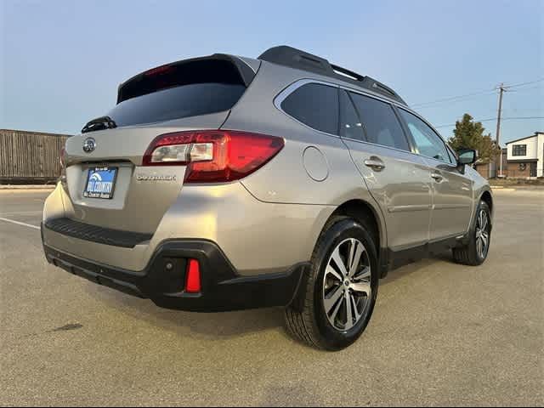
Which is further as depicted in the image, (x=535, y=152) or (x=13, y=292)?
(x=535, y=152)

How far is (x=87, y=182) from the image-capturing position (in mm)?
2445

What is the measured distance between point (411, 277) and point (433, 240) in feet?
2.03

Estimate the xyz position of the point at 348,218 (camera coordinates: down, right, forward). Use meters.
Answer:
(0.09, 0.48, 2.52)

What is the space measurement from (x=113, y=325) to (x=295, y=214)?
159 centimetres

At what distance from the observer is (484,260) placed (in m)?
4.93

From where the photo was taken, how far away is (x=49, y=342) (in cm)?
250

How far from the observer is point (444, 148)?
430cm

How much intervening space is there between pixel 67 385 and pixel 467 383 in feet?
6.58

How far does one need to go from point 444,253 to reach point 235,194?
170 inches

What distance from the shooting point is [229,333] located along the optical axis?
260 cm

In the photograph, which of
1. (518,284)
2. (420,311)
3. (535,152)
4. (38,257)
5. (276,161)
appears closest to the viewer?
(276,161)

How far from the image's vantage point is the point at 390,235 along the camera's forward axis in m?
2.95

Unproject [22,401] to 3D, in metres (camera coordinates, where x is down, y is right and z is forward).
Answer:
(0.92, -1.16, 1.87)

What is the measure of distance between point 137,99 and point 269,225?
1411 mm

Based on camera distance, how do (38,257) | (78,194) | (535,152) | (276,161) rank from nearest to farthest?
(276,161), (78,194), (38,257), (535,152)

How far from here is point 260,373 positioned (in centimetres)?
211

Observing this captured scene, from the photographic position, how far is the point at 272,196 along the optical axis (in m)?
2.00

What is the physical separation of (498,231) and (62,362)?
7.70m

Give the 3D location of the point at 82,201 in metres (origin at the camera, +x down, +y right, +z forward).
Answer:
(-0.01, -1.16, 2.46)

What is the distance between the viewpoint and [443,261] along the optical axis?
16.2ft

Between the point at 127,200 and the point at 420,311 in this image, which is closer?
the point at 127,200

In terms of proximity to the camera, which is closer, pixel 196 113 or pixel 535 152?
pixel 196 113
